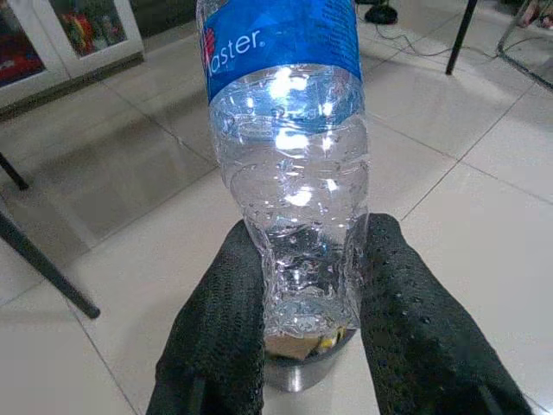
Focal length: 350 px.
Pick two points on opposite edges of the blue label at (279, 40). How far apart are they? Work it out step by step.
Real size ≈ 3.9 cm
Endpoints: (203, 52), (355, 30)
Size in the image = √((355 - 203)² + (52 - 30)²) = 154 px
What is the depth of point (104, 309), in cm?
82.6
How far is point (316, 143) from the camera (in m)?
0.083
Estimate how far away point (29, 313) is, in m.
0.828
